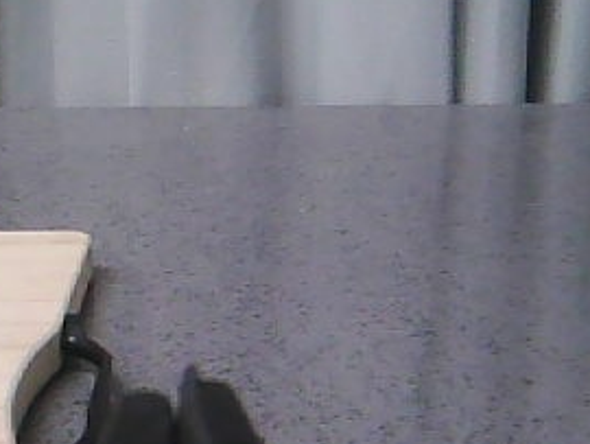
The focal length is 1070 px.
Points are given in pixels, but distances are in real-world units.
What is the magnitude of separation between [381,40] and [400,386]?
1.410 feet

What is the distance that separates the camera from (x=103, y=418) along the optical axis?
1.101 ft

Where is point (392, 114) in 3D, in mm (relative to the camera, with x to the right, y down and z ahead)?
(67, -75, 755)

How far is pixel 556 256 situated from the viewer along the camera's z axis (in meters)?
0.495

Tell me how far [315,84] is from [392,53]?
2.30 inches

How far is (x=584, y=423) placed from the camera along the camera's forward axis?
0.355m

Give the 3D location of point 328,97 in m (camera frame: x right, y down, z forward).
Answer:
(0.025, -0.091, 0.781)

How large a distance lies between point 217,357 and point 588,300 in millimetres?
157

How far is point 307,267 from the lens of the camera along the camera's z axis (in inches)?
18.93

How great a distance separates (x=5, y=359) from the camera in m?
0.349

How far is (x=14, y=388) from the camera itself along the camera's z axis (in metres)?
0.331

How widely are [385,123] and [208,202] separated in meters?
0.201

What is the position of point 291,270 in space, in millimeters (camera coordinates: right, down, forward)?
(-2, 21, 478)

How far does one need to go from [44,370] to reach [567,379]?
0.179 m

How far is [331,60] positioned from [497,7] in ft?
0.389

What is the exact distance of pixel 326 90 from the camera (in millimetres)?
780

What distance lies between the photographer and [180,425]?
10.3cm

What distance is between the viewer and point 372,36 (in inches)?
30.05
